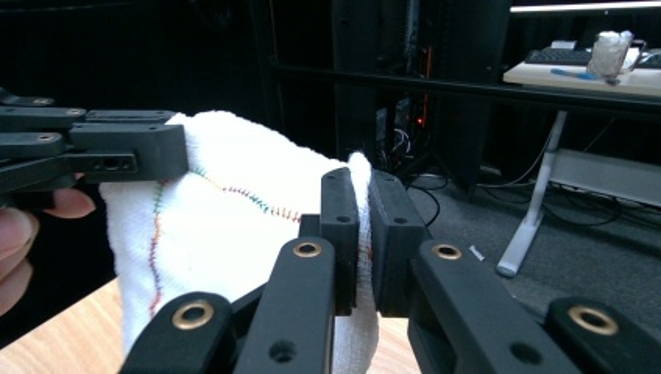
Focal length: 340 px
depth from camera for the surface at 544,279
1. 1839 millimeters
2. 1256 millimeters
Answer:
2
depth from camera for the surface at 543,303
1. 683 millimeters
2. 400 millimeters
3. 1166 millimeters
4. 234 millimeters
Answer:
3
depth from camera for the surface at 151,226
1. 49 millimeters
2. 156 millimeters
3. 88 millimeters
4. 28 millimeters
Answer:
2
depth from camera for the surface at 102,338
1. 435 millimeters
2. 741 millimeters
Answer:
1
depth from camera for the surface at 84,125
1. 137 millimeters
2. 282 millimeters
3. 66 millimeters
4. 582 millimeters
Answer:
1
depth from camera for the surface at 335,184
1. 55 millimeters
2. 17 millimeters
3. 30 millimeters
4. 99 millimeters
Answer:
4
